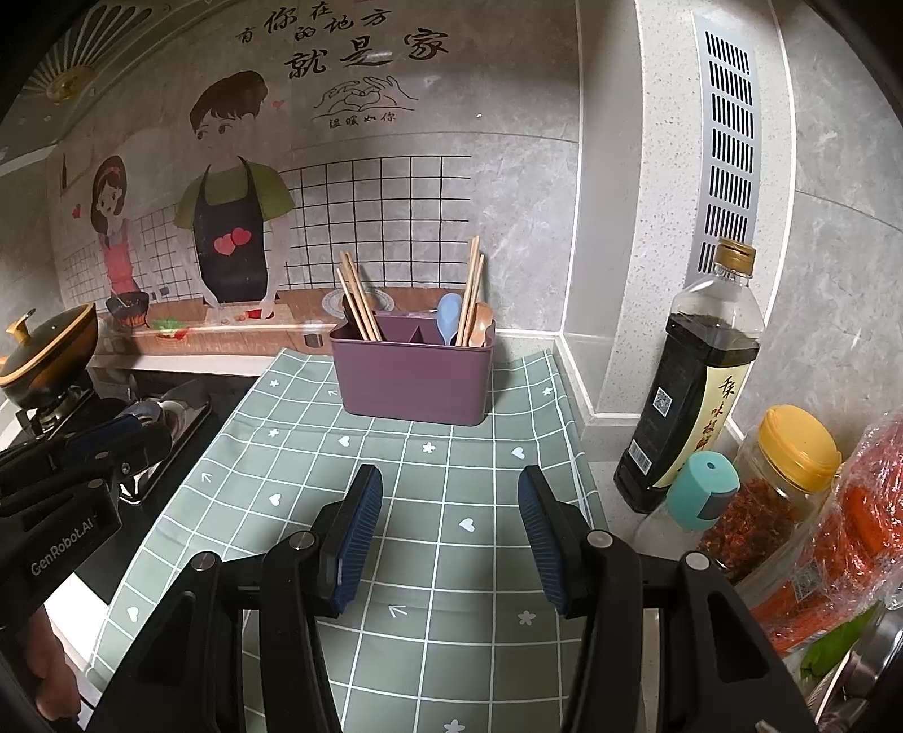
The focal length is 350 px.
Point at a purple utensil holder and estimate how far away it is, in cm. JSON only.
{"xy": [409, 375], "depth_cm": 38.7}
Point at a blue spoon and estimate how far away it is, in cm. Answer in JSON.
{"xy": [450, 306], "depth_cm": 42.1}
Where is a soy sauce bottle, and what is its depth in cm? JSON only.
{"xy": [716, 324], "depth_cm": 20.7}
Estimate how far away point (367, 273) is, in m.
0.486
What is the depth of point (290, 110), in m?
0.344
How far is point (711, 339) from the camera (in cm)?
20.1
